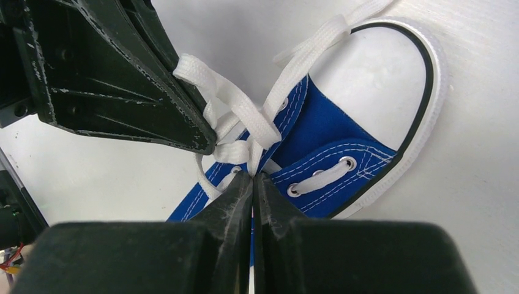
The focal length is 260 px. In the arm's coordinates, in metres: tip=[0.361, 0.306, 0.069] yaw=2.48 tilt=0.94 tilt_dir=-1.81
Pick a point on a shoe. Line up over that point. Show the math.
Shoe: at (336, 136)
Where the gripper would land: (290, 167)
Gap right in the image ≈ 0.042 m
Gap up in the image ≈ 0.024 m
Image right, in the arm's axes = (cos(yaw), sin(yaw)) = (cos(2.48), sin(2.48)) = (-0.789, 0.614)
Image up, in the arm's axes = (-sin(yaw), cos(yaw)) = (-0.614, -0.789)
Move = gap right * image right + gap up * image up = 0.042 * (-0.789, 0.614) + 0.024 * (-0.614, -0.789) = (-0.048, 0.007) m
Target = tip + move = (0.361, 0.306) + (-0.048, 0.007) = (0.313, 0.313) m
Distance to move = sqrt((-0.048)^2 + 0.007^2) = 0.049 m
Lined up before the move (within 0.02 m)? 0.049 >= 0.02, so no
